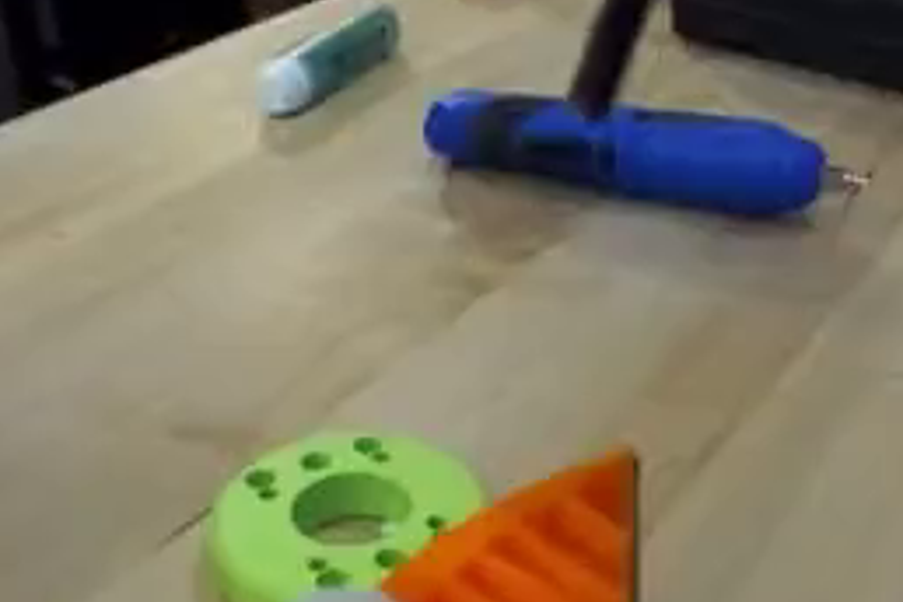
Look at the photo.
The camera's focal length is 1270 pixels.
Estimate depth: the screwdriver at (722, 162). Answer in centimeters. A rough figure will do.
The camera is 62 centimeters from the screwdriver at (722, 162).
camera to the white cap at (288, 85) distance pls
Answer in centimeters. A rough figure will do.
It's roughly 70 centimeters from the lens.
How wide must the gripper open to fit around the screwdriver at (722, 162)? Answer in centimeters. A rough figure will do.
Probably around 4 centimeters.
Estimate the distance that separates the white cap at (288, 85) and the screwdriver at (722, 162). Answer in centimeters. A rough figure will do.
My estimate is 25 centimeters.
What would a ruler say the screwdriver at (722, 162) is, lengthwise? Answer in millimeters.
It comes to about 233 millimeters.
